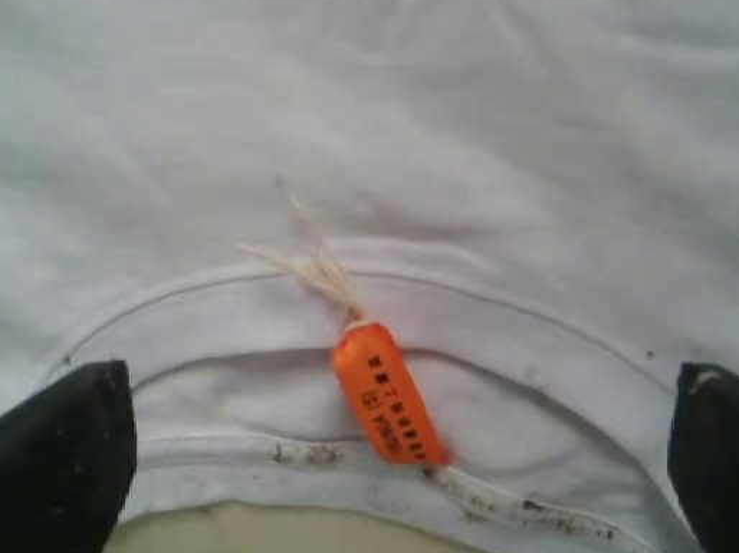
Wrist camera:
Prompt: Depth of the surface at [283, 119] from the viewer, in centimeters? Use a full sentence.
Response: Relative to the camera, the surface at [283, 119] sits at a depth of 15.0 cm.

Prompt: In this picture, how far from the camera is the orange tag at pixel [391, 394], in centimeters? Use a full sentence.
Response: The orange tag at pixel [391, 394] has a depth from the camera of 16.0 cm.

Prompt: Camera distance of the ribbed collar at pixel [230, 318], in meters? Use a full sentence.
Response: The ribbed collar at pixel [230, 318] has a depth from the camera of 0.173 m.

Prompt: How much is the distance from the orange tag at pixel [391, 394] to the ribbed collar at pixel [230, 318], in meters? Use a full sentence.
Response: From the orange tag at pixel [391, 394] to the ribbed collar at pixel [230, 318] it is 0.043 m.

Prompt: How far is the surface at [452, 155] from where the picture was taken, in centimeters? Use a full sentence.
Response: The depth of the surface at [452, 155] is 14.9 cm.

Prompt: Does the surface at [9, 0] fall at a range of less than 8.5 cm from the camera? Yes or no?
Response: No.

